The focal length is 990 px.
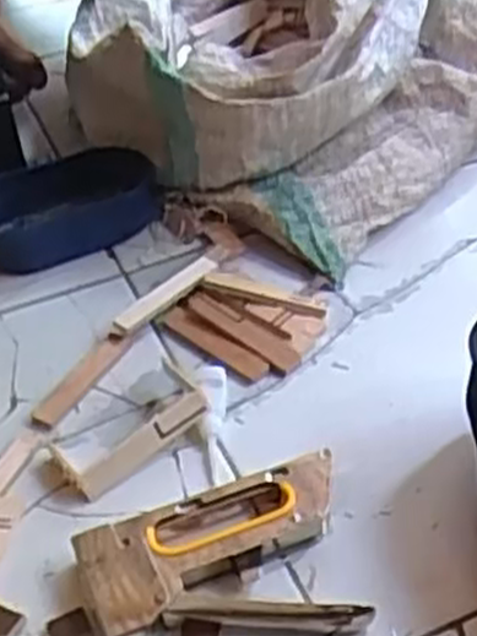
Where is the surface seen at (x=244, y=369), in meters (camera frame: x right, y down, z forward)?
(0.005, 0.038, 0.727)

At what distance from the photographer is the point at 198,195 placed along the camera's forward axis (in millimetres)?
848

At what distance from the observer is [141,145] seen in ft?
2.817

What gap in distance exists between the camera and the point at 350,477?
0.646 meters

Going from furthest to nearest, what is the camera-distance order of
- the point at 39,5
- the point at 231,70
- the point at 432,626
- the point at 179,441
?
the point at 39,5 → the point at 231,70 → the point at 179,441 → the point at 432,626

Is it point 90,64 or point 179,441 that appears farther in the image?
point 90,64

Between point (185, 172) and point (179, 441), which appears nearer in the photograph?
point (179, 441)

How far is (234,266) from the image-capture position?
80.4cm

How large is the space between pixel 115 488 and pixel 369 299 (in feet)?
0.841

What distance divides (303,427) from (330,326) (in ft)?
0.354

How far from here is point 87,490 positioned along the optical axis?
2.150 feet

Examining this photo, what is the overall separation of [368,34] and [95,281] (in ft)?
0.984

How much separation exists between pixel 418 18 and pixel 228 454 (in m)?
0.450

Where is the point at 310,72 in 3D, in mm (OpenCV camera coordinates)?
(56, -188, 771)

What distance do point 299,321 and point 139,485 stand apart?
7.17 inches

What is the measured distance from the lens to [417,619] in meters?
0.567

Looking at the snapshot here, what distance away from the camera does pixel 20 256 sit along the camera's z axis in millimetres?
815

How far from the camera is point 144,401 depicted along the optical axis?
28.18 inches

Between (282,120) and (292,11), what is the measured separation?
32.3cm

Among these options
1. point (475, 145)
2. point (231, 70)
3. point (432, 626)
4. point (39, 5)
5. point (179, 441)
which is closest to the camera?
point (432, 626)

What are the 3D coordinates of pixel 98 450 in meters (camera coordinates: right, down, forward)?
(-0.096, 0.091, 0.680)

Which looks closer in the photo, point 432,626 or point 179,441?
point 432,626

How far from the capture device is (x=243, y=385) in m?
0.714
